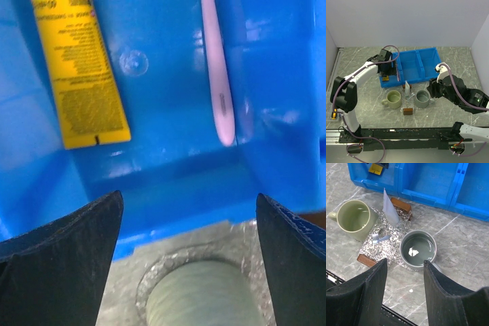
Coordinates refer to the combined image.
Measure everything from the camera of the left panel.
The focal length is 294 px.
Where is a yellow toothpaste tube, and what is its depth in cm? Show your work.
Position in the image: (79, 75)
Edges: (49, 77), (109, 64)
Apparent span = √((109 - 49)² + (77 - 64)²) = 61 px
True span ≈ 3.7 cm
Distance = focal length × true span / apparent span = 294 × 3.7 / 61 = 17.8 cm
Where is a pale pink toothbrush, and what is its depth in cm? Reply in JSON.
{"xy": [217, 82], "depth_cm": 21.2}
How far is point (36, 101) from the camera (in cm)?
17.4
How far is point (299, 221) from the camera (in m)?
0.104
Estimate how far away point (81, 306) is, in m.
0.099
